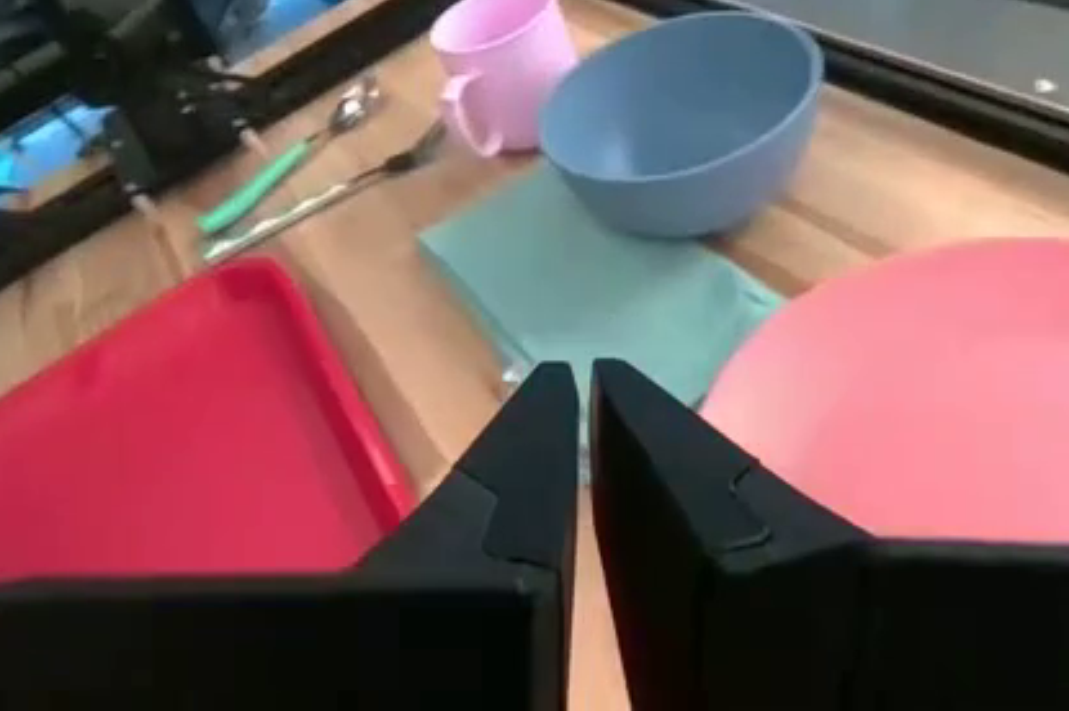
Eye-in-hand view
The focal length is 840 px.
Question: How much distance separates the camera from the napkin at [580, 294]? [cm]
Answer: ~43.8 centimetres

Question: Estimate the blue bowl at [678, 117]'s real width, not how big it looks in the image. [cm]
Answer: ~14.2 centimetres

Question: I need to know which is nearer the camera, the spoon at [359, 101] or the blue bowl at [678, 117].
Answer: the blue bowl

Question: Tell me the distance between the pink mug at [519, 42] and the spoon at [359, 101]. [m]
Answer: ~0.242 metres

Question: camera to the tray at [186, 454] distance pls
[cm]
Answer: ~46.5 centimetres

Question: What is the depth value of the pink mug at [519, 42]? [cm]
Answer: ~50.5 centimetres

